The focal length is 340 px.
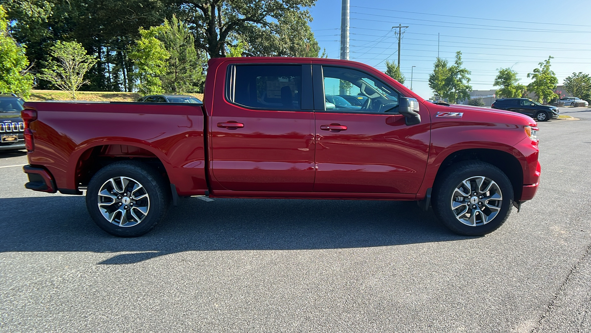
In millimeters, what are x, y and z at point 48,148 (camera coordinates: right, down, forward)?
(-2736, -194, 3766)

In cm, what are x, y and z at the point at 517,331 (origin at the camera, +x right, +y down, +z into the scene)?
(152, 113, 233)

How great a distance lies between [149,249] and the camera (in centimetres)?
360

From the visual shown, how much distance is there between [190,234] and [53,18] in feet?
123

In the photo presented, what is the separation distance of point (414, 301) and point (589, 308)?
131 centimetres

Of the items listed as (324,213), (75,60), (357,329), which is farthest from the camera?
(75,60)

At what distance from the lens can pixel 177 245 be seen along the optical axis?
369 cm

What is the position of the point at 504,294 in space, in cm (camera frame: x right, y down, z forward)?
(171, 104, 277)

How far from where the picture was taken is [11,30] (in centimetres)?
2977

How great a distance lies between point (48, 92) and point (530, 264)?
29.7 m

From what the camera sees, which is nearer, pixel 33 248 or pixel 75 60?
pixel 33 248

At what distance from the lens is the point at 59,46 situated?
2097 centimetres

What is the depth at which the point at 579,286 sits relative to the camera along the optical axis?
289 centimetres

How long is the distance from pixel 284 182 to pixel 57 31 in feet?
134

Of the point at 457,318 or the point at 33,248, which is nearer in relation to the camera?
the point at 457,318

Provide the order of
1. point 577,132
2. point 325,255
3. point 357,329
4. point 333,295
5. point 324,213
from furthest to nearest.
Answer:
1. point 577,132
2. point 324,213
3. point 325,255
4. point 333,295
5. point 357,329

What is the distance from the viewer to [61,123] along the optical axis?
3.69 metres

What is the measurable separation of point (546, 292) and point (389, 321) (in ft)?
4.75

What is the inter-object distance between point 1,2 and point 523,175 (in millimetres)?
37512

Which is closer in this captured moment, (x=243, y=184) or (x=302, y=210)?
(x=243, y=184)

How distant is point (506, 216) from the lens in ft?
12.8

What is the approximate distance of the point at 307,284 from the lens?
292 centimetres

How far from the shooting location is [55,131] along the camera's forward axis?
3719 millimetres
